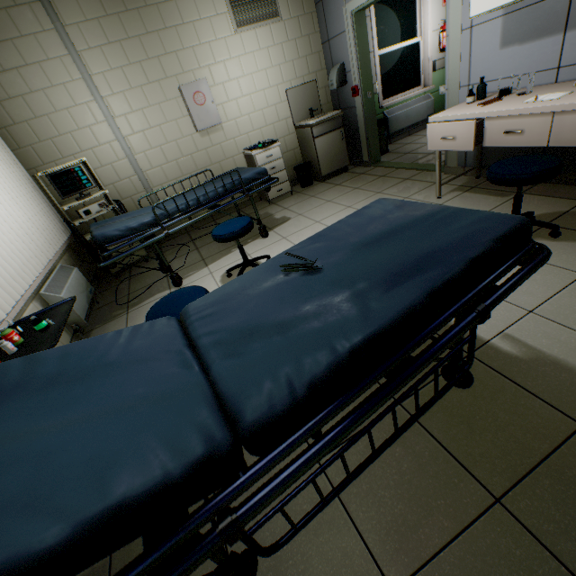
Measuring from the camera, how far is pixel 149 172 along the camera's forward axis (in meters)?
4.45

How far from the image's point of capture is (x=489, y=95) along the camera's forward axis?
2867 millimetres

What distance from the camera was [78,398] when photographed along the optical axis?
81cm

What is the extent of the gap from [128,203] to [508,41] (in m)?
4.97

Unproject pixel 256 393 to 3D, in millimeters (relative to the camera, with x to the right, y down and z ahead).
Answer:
(-81, 277, 754)

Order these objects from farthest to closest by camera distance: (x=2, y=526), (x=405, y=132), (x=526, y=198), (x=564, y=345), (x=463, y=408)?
1. (x=405, y=132)
2. (x=526, y=198)
3. (x=564, y=345)
4. (x=463, y=408)
5. (x=2, y=526)

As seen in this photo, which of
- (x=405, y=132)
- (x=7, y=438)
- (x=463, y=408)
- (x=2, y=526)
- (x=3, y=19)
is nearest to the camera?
(x=2, y=526)

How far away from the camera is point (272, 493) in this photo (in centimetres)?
72

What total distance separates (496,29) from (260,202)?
3661 mm

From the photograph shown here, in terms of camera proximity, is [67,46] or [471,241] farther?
[67,46]

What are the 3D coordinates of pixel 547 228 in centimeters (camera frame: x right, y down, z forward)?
(195, -45, 216)

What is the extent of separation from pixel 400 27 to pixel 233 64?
11.2 feet

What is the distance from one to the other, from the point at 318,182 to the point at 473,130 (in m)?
3.03

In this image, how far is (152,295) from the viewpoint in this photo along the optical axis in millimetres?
3369

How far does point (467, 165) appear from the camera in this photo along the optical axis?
352 centimetres

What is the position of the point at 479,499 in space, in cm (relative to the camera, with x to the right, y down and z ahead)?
(73, 81, 109)

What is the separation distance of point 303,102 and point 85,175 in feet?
11.8

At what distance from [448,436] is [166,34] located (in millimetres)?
5400

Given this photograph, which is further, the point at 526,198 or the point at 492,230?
the point at 526,198

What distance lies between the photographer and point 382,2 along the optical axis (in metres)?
5.04

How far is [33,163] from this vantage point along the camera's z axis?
385cm

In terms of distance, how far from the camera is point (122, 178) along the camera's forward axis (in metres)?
4.34

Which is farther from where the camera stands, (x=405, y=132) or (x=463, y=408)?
(x=405, y=132)
